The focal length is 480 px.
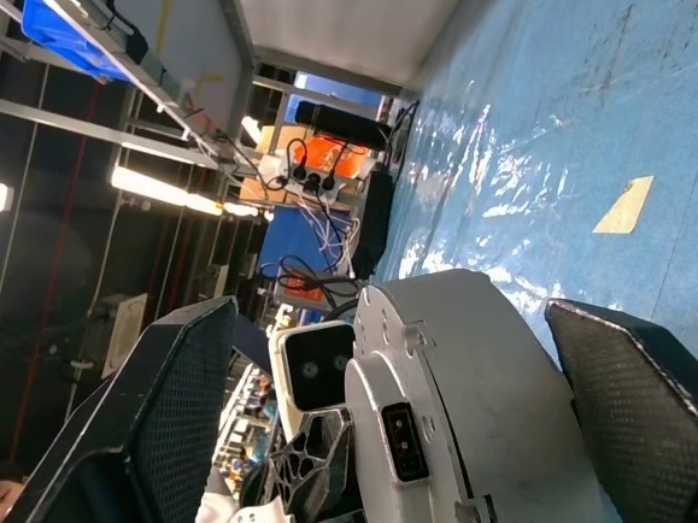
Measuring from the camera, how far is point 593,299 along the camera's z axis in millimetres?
208

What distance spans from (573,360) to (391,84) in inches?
47.09

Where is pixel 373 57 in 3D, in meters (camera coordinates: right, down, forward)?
(0.054, -0.458, 1.078)

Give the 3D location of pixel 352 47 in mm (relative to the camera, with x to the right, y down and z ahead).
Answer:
(8, -467, 1049)

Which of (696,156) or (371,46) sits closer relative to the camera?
(696,156)

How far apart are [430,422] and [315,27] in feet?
3.42

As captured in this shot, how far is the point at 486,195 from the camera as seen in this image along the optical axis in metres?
0.39

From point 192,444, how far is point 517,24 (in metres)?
0.47

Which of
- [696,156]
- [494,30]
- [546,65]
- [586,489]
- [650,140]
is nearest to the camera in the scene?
[586,489]

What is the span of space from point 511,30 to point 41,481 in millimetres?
500

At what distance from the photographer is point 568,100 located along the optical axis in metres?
0.29

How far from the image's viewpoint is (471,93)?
0.54m

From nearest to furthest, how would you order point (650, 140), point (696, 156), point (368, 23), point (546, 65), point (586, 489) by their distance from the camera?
point (586, 489), point (696, 156), point (650, 140), point (546, 65), point (368, 23)

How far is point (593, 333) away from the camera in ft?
0.28

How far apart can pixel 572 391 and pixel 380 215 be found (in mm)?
777

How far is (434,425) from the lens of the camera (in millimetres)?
86

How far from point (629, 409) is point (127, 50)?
597mm

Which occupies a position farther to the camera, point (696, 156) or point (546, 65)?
point (546, 65)

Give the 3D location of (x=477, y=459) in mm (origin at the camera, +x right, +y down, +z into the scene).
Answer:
(22, 34, 80)

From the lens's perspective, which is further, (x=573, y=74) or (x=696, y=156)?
(x=573, y=74)

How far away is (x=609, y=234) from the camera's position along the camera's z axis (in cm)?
21.1

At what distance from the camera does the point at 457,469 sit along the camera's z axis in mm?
80

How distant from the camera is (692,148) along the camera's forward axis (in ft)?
0.58
